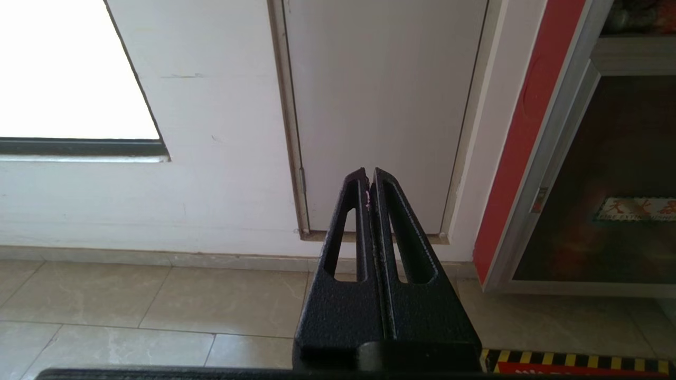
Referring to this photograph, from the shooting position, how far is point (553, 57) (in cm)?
75.6

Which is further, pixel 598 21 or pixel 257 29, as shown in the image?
pixel 257 29

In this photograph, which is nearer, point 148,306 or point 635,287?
point 635,287

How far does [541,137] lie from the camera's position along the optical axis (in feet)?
2.630

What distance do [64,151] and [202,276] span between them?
688mm

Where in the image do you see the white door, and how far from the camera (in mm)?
(380,106), 1020 mm

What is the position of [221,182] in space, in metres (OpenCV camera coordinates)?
(-0.402, -0.042, 1.212)

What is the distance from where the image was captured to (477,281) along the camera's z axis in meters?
1.364

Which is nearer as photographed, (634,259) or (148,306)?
(634,259)

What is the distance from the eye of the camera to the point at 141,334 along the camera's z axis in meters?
1.282

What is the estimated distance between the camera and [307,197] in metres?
1.264

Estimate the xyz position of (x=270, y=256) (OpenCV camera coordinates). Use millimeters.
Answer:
(-273, 260, 1439)

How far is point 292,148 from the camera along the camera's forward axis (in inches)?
44.60

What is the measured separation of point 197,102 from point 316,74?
1.200 ft

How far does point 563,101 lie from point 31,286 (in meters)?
2.026

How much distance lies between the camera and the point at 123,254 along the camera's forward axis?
149.7cm

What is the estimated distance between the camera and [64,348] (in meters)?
1.259

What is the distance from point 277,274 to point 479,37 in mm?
1121
